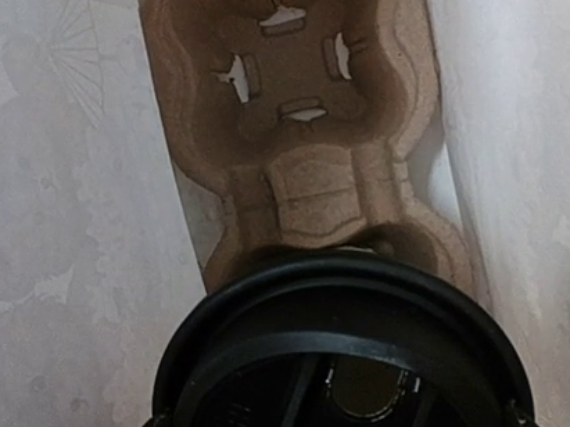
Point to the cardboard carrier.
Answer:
[291,53]

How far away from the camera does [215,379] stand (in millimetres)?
83

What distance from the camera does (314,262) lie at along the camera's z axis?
0.091 m

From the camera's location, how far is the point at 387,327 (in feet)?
0.265

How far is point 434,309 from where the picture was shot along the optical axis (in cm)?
8.8

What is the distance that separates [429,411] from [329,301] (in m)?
0.028

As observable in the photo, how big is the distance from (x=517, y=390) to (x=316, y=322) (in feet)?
0.151

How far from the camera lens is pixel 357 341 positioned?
0.078 metres

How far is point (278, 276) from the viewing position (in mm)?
92

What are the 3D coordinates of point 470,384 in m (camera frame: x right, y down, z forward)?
(0.032, 0.030, 0.076)

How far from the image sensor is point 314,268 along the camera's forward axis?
90 mm

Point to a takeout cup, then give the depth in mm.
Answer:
[341,406], 89 mm

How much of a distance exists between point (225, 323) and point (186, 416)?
0.066 ft

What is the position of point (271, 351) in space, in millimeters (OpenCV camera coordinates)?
(-3, 24, 81)

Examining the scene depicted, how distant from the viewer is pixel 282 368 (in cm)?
8.6
